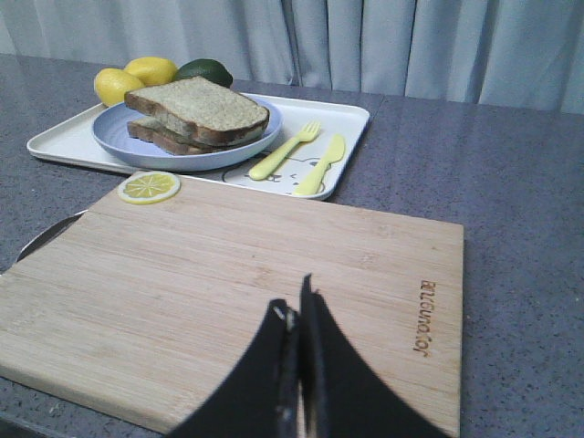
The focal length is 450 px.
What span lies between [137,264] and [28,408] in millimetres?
116

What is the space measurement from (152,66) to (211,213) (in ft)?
1.170

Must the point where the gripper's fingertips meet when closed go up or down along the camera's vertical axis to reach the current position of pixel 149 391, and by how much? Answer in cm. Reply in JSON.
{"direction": "down", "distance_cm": 7.1}

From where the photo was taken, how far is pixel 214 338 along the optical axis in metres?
0.286

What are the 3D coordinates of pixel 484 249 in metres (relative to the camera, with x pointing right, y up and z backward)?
(0.161, -0.034, -0.383)

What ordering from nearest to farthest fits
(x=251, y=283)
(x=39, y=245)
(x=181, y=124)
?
(x=251, y=283) < (x=39, y=245) < (x=181, y=124)

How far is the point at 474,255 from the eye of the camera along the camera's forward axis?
14.83 inches

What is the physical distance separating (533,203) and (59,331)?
1.388ft

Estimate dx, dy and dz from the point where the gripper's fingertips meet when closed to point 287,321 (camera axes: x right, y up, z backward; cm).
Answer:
(-0.2, 0.7, 2.0)

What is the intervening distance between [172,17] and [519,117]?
0.579m

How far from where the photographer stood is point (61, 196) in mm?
463

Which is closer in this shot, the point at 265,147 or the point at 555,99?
the point at 265,147

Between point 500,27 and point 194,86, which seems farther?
point 500,27

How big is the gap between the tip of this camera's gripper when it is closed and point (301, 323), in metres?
0.021

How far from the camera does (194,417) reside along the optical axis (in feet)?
0.220

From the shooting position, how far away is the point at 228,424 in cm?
6.4

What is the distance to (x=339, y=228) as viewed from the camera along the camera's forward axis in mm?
381

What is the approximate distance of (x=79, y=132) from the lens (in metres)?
0.591

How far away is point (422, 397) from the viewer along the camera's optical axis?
250 mm

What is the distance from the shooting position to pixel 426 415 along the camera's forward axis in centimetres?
24.1

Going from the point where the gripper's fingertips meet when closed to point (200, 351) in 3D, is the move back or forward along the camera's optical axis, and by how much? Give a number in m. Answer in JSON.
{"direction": "forward", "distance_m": 0.160}

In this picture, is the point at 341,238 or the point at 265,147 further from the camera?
the point at 265,147

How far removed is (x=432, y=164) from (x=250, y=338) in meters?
0.323

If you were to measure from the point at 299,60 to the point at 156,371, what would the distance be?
59.8 centimetres

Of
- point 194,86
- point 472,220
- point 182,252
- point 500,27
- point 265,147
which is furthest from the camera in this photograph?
point 500,27

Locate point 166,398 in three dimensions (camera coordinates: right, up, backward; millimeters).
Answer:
(-72, -105, -251)

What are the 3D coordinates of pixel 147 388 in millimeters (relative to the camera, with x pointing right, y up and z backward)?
(-84, -102, -257)
